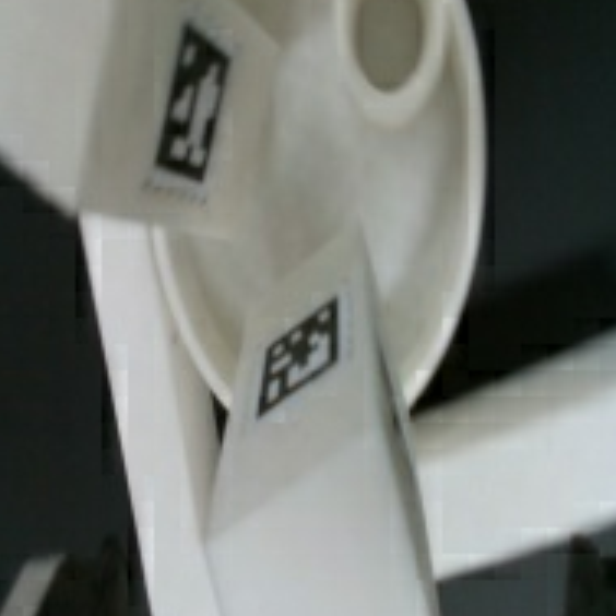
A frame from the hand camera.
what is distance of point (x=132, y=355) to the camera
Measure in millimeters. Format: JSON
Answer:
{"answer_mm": 164}
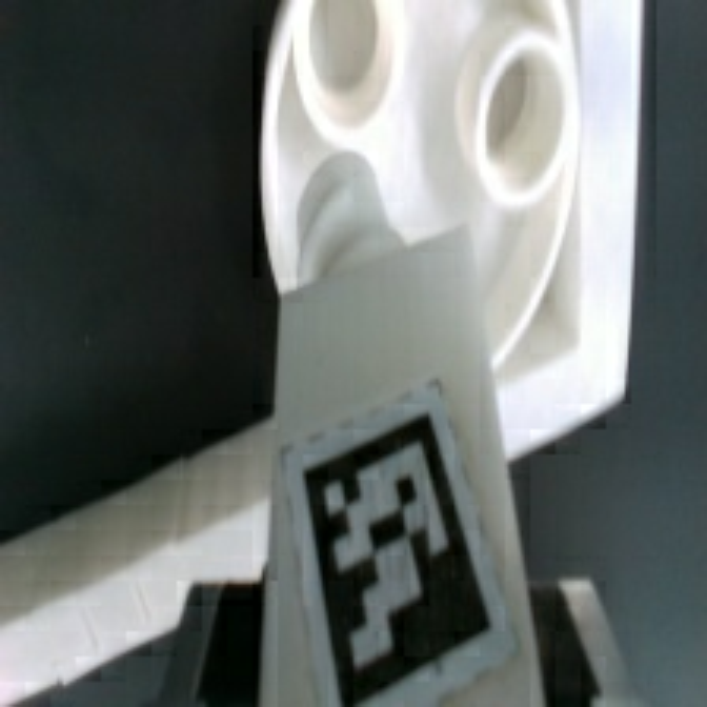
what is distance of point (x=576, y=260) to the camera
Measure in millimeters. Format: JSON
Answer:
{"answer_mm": 173}
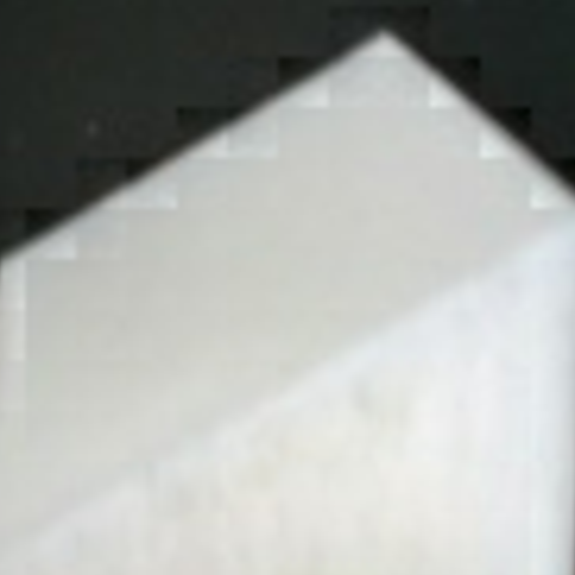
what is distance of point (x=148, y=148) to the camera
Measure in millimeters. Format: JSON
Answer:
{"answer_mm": 86}
